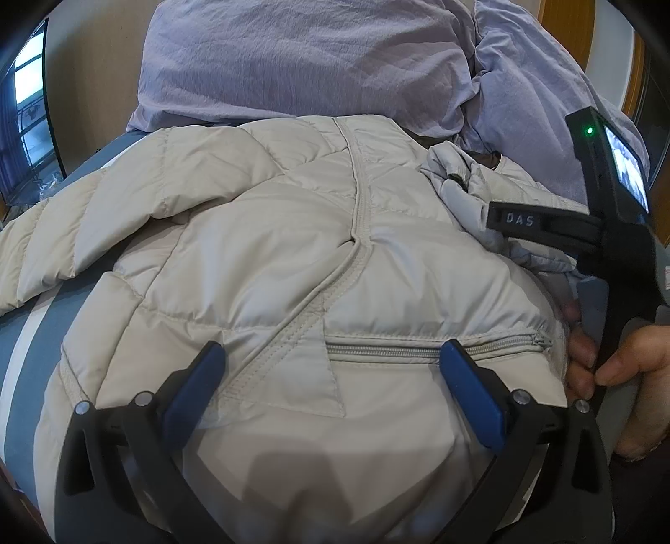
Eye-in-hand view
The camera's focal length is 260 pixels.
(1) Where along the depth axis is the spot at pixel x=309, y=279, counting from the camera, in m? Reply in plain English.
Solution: The distance between the lens and the spot at pixel x=309, y=279 is 0.113 m.
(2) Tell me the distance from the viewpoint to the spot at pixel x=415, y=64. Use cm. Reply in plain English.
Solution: The distance between the lens and the spot at pixel x=415, y=64 is 27.5 cm.
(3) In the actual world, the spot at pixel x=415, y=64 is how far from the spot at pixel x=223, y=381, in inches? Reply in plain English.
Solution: From the spot at pixel x=415, y=64 to the spot at pixel x=223, y=381 it is 17.1 in.
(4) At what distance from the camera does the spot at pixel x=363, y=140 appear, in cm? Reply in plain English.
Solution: The camera sees the spot at pixel x=363, y=140 at a depth of 27.0 cm.
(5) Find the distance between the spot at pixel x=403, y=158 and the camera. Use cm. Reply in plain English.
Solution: From the viewpoint of this photo, the spot at pixel x=403, y=158 is 25.5 cm away.
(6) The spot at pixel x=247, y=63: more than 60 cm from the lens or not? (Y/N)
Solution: N
